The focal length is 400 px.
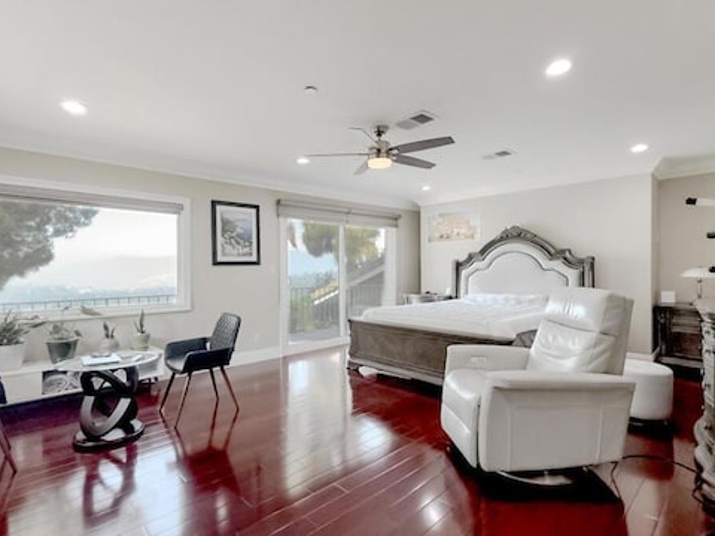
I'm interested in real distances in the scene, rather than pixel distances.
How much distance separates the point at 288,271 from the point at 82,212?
8.49 feet

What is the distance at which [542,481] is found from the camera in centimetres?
224

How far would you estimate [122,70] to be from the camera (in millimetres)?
2527

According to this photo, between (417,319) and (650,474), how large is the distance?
2242 mm

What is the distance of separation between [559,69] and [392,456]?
8.88ft

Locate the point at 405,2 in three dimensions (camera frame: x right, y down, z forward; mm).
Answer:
(228, -1254, 1897)

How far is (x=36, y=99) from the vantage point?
292cm

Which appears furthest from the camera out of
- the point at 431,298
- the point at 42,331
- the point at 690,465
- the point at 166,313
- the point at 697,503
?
the point at 431,298

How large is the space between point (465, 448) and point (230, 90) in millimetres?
2806

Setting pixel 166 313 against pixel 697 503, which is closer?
pixel 697 503

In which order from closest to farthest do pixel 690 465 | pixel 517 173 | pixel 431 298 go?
pixel 690 465 < pixel 517 173 < pixel 431 298

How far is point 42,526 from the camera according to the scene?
194 cm

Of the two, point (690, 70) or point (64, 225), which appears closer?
point (690, 70)

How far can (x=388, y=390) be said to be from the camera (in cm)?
406

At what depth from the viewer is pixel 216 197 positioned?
200 inches

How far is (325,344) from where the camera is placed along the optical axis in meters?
6.26

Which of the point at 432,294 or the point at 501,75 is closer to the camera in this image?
the point at 501,75

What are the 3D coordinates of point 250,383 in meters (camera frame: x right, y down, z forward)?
(-1.16, 1.26, 4.34)

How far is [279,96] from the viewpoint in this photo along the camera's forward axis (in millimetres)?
2910

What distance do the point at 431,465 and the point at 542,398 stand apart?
836 mm

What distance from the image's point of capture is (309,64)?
2473mm

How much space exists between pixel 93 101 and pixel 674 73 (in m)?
4.06

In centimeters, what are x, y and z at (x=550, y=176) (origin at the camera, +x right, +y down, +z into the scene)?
(267, -127, 560)
